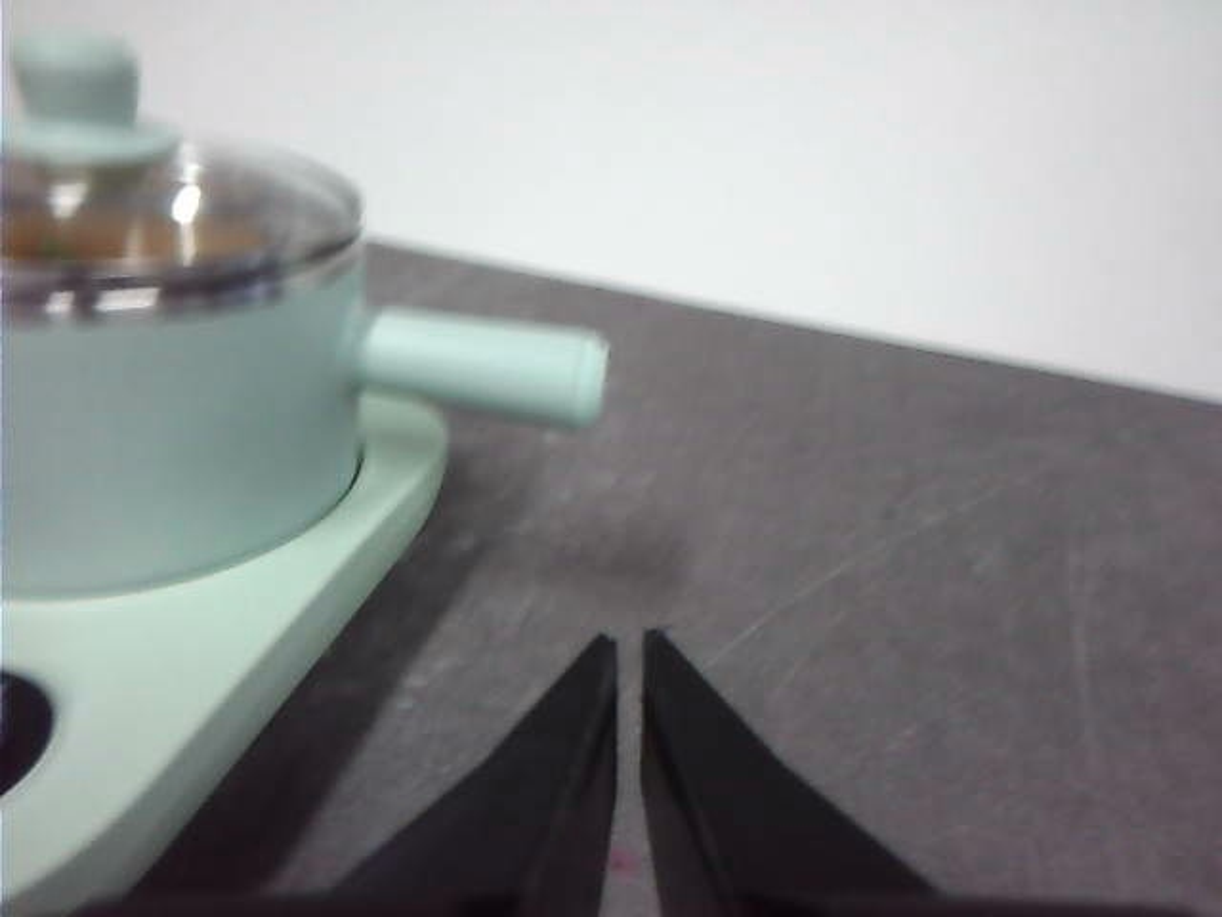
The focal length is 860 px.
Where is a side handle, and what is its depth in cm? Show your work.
Location: (487, 369)
Edge pixels: (364, 344), (607, 384)
Size in pixels = sqrt((607 - 364)**2 + (384 - 344)**2) = 246 px
Real size ~ 7.8 cm
Depth = focal length * real size / size in pixels = 860 * 7.8 / 246 = 27.3 cm
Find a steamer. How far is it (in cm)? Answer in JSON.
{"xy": [174, 423], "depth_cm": 23.0}
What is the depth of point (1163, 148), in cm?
60.3
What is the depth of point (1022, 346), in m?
0.69
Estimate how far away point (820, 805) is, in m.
0.08
